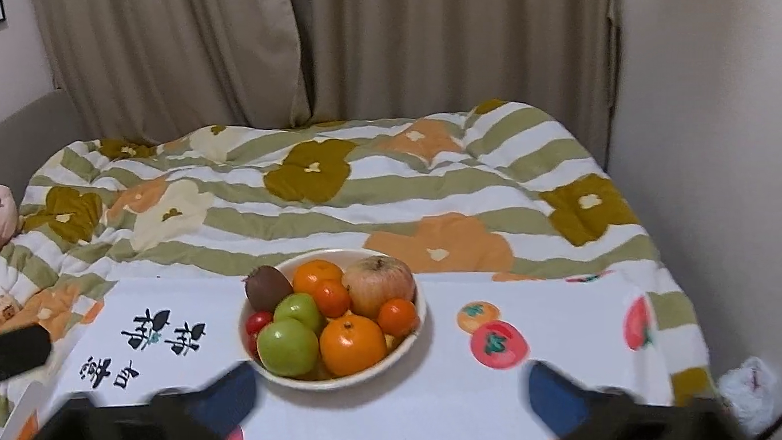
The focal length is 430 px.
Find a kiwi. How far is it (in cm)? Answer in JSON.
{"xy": [266, 285], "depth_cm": 44.0}
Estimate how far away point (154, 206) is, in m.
1.07
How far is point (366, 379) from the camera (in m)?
0.40
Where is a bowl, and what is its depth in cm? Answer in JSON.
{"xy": [336, 383], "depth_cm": 35.9}
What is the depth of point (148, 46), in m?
1.26
